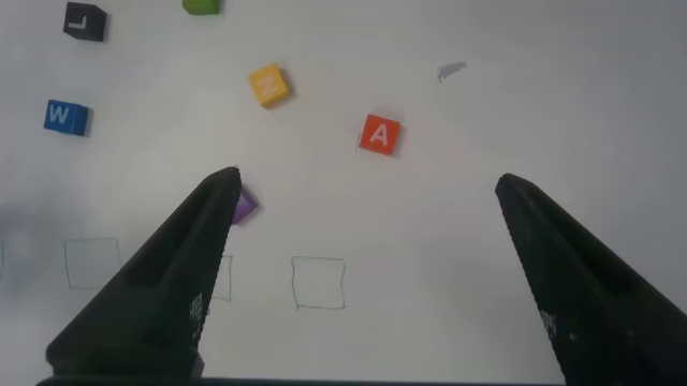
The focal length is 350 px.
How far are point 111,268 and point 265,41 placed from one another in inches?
10.72

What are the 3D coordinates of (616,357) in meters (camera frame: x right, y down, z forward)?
(0.055, 0.032, 0.068)

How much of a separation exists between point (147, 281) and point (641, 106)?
0.404 m

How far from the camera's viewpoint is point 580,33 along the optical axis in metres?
0.315

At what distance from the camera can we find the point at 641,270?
310mm

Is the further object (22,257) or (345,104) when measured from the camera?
(22,257)

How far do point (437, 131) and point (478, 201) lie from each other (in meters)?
0.075

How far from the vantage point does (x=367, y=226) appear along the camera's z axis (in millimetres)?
328

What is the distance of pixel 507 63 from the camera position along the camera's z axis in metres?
0.319

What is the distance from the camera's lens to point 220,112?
13.30 inches

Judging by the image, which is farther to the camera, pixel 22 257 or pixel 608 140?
pixel 22 257

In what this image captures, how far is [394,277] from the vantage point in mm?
326

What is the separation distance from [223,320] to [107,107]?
241 mm

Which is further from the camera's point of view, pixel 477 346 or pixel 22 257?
pixel 22 257

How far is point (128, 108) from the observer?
0.344 m

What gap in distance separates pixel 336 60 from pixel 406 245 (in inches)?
7.32

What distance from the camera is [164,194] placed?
1.120ft

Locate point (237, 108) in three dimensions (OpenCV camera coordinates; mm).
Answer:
(-99, -85, 336)

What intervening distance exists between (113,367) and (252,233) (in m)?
0.269

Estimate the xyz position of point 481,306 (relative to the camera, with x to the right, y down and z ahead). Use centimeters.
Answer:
(13.0, 10.1, 32.0)

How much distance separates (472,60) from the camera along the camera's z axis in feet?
1.054
